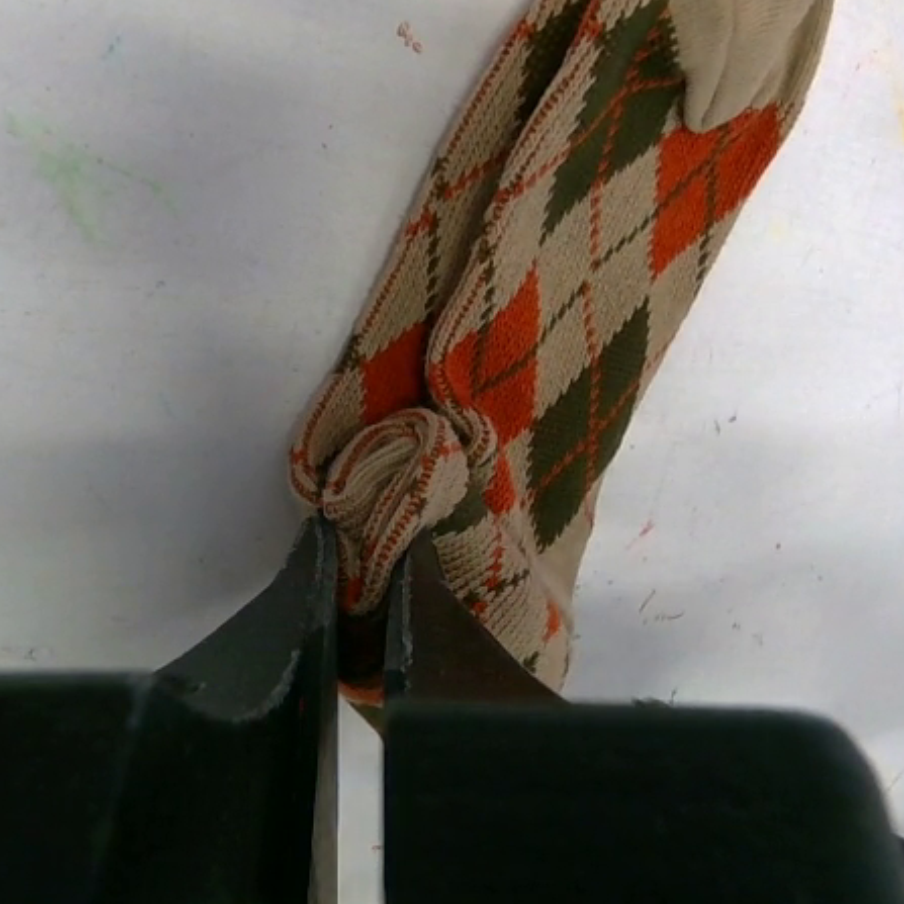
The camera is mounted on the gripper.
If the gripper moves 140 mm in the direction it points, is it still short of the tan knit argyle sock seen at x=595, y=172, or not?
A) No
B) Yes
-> A) No
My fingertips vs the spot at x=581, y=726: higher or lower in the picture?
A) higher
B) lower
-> A) higher
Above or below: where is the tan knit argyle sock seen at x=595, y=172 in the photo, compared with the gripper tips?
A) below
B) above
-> B) above
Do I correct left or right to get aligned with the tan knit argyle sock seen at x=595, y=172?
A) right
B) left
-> A) right
